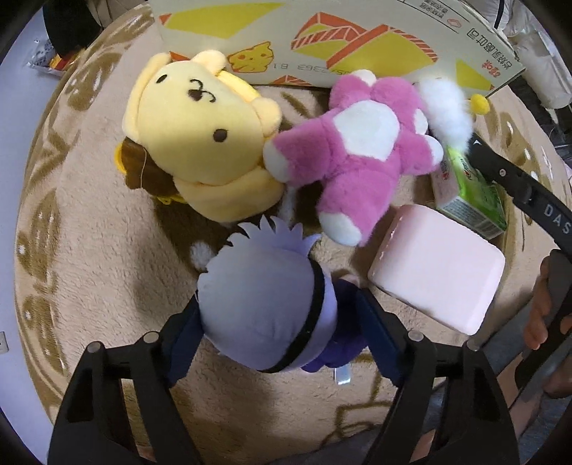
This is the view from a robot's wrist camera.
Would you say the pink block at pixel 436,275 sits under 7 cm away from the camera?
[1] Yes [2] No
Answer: 2
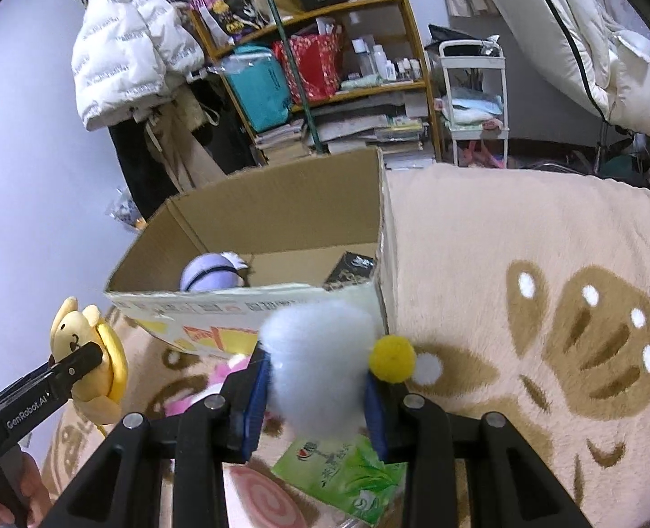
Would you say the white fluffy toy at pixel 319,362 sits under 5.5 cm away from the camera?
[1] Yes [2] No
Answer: 2
